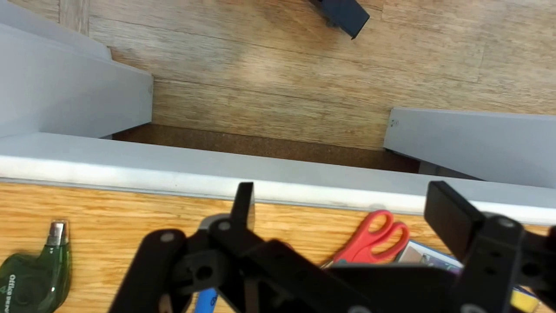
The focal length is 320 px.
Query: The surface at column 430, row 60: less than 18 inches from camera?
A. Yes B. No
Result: B. No
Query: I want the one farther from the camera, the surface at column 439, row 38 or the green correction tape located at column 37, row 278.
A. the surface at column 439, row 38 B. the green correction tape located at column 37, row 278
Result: A. the surface at column 439, row 38
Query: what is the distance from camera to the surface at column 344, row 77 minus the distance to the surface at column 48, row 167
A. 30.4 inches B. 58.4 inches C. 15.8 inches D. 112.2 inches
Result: A. 30.4 inches
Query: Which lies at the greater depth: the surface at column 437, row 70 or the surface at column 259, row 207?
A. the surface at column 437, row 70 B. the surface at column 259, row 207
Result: A. the surface at column 437, row 70
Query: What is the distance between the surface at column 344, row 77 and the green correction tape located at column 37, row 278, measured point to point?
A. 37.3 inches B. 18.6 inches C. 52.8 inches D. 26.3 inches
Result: A. 37.3 inches
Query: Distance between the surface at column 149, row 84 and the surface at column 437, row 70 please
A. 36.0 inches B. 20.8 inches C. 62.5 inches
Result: A. 36.0 inches
